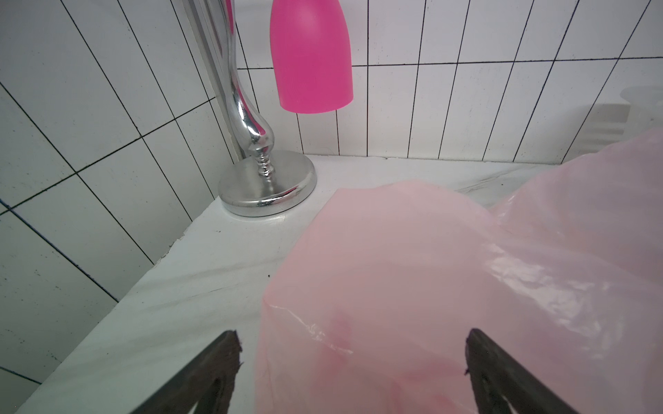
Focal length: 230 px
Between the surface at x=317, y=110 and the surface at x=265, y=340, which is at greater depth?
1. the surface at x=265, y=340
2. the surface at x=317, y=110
2
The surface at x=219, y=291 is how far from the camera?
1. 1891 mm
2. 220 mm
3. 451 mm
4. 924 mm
2
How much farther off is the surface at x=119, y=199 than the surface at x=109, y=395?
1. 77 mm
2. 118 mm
2
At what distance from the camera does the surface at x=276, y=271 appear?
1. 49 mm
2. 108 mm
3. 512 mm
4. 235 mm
4
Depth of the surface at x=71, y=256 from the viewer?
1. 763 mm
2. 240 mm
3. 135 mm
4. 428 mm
2
